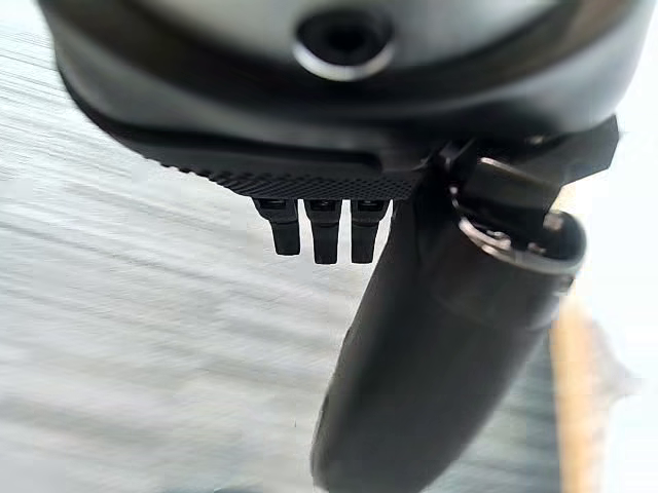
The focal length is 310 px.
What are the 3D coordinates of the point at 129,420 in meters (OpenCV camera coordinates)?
(-0.353, 0.266, 0.511)

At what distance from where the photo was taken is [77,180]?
597mm

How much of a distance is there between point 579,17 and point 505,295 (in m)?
0.039

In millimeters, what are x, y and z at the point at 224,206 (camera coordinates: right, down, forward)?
(-255, -110, 663)

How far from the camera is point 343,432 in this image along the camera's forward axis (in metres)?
0.079

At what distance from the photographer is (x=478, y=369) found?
2.30 inches

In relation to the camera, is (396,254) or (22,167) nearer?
(396,254)

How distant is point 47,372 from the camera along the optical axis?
0.501 meters

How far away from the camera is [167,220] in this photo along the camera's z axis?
0.615 meters

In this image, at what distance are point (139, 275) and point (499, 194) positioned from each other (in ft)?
2.159

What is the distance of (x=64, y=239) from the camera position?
1.848 ft

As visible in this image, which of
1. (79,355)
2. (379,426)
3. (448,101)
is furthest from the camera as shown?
(79,355)

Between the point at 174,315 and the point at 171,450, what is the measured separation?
0.728 feet

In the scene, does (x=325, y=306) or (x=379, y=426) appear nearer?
(x=379, y=426)

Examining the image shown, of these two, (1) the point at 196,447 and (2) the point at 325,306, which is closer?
(1) the point at 196,447

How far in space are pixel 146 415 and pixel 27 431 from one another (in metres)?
0.169

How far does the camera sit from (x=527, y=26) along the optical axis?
3.9 centimetres

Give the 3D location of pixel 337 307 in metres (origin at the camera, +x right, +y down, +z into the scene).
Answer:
(-0.014, 0.104, 0.661)

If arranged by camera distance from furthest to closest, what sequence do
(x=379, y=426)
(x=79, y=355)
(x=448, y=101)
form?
(x=79, y=355) > (x=379, y=426) > (x=448, y=101)

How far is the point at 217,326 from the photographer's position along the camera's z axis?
0.596 metres

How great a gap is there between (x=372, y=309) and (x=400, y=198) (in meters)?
0.032

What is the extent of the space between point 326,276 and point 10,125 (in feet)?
2.234

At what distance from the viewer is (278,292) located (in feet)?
2.112
